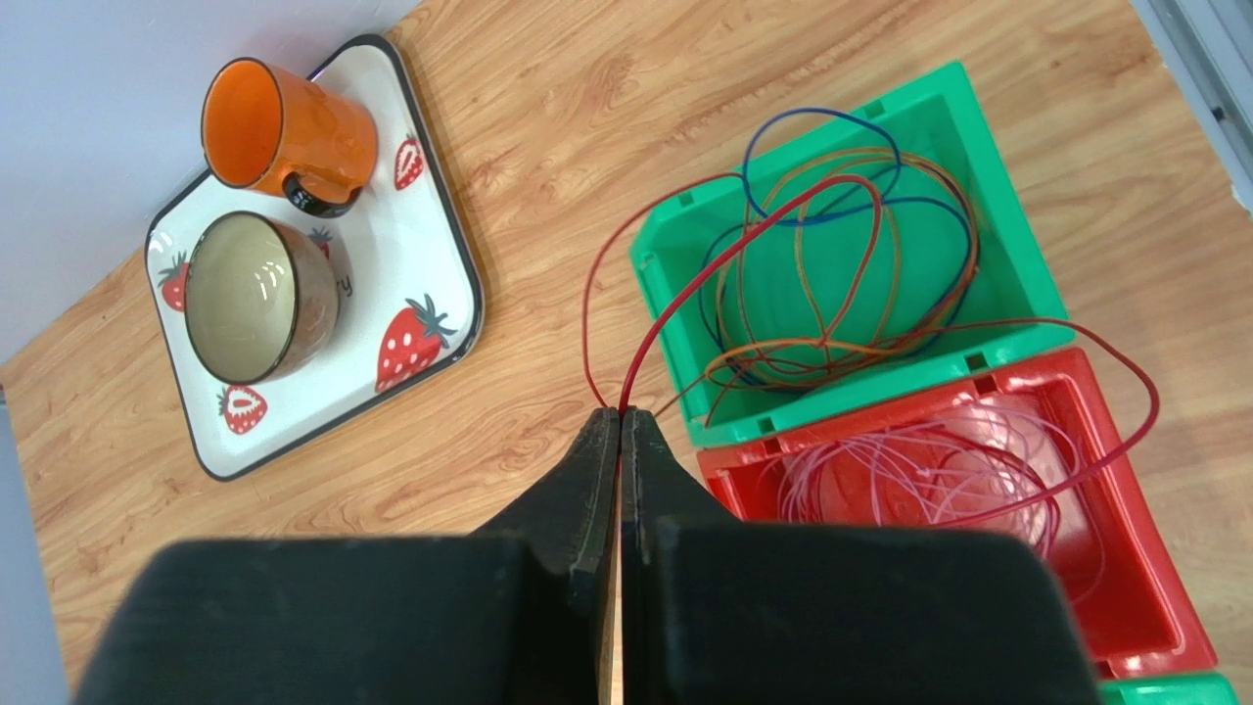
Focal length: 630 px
Prompt: the cup seen at (289, 140) how wide
Answer in a sentence.
Response: The breadth of the cup seen at (289, 140) is about 8.4 cm.

Prompt: Which has the larger depth value, the strawberry-print tray seen at (394, 246) or the cup seen at (289, 140)? Answer in a sentence.
Response: Comparing the strawberry-print tray seen at (394, 246) with the cup seen at (289, 140), the object at greater depth is the strawberry-print tray.

